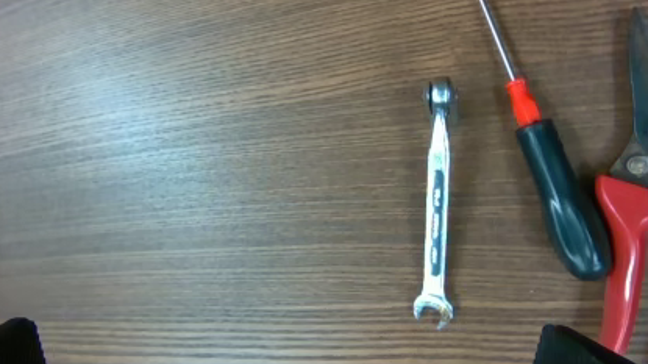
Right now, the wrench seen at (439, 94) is 6.8 in from the gripper tips.
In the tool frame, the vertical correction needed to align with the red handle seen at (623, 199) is 1.6 in down.
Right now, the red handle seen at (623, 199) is 8.1 in from the gripper tips.
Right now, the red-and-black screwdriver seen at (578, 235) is 7.5 in from the gripper tips.
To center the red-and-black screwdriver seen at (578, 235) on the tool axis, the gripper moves 5.2 in to the right and 2.2 in down.
